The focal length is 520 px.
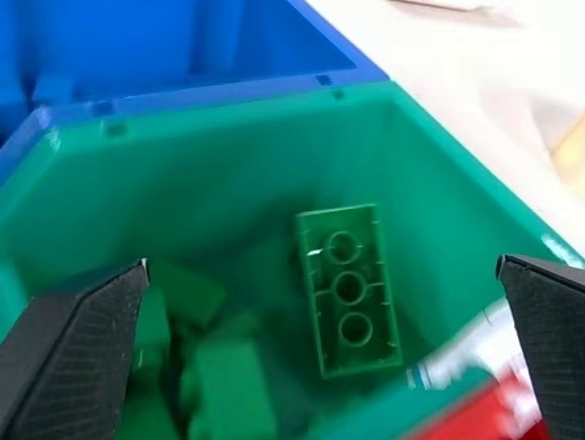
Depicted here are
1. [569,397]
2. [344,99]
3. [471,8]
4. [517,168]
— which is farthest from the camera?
[471,8]

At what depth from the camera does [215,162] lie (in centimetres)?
18.4

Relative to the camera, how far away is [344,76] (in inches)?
8.44

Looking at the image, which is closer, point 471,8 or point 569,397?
point 569,397

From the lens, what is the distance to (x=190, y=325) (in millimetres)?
187

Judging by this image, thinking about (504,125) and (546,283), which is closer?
(546,283)

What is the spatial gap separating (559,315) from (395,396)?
63 mm

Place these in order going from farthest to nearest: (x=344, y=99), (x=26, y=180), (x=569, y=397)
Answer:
(x=344, y=99), (x=26, y=180), (x=569, y=397)

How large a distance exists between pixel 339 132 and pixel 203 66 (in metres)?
0.127

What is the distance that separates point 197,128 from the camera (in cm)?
17.0

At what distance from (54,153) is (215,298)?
0.078m

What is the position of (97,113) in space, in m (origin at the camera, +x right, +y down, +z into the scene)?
(-0.058, -0.032, 0.157)

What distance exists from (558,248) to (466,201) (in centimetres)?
4.2

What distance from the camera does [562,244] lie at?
17.4cm

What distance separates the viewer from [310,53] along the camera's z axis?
10.47 inches

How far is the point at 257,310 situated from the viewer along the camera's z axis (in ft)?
0.689

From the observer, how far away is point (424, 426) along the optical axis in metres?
0.128

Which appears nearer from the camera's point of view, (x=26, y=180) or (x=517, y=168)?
(x=26, y=180)

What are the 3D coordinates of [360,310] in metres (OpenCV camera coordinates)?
(0.026, 0.034, 0.196)

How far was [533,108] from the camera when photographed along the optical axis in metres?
0.426

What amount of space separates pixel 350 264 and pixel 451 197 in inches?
1.97

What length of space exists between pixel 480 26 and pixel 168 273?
45.4 cm

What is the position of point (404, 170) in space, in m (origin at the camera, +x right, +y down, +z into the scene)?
(0.049, -0.022, 0.225)
